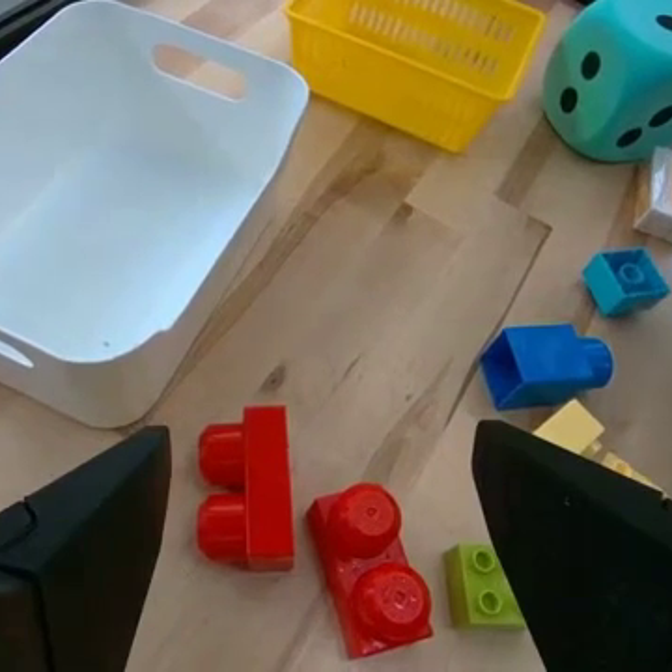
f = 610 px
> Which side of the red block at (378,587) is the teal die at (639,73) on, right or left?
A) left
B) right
B
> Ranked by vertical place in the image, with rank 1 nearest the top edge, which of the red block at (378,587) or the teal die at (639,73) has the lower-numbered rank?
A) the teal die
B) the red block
A
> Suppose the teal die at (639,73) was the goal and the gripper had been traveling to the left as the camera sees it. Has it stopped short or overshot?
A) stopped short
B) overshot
B
